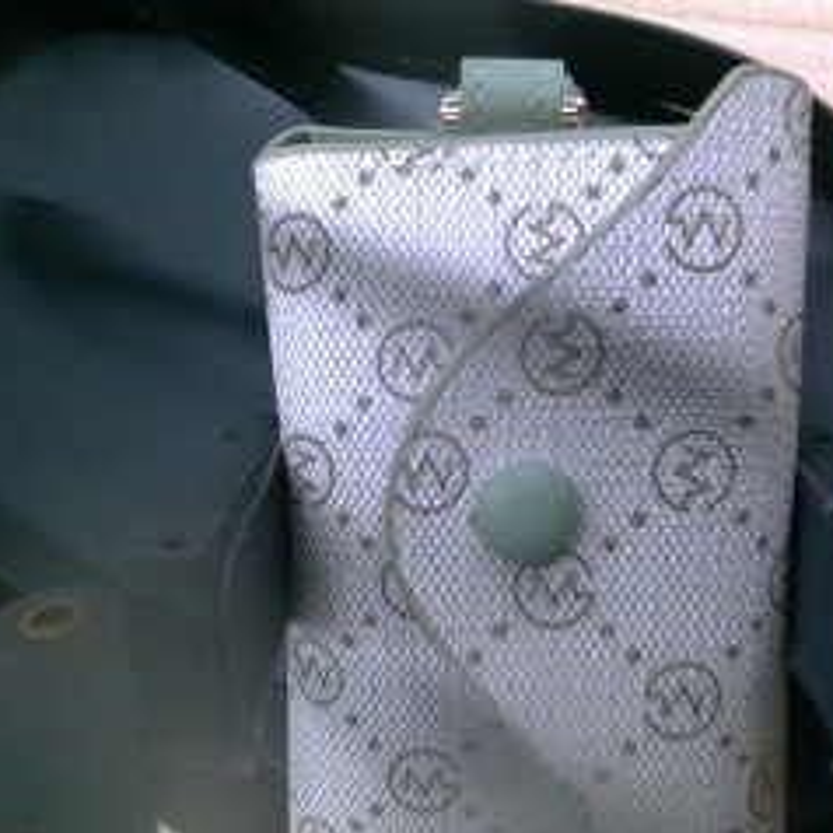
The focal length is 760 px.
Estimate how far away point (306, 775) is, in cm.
8.8
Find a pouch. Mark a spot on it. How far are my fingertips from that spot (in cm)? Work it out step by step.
Where the fingertips would meet: at (510, 463), depth ≈ 11.2 cm
Pouch: at (533, 456), depth ≈ 7.7 cm
Ahead = object depth − fingertip depth = 7.7 − 11.2 = -3.5 cm
Right of the fingertips ≈ 0.0 cm
Down from the fingertips ≈ -0.3 cm
Total distance = √(ahead² + right² + down²) = √((-3.5)² + 0.0² + (-0.3)²) = 3.5 cm
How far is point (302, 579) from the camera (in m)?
0.09
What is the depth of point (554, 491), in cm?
7.7
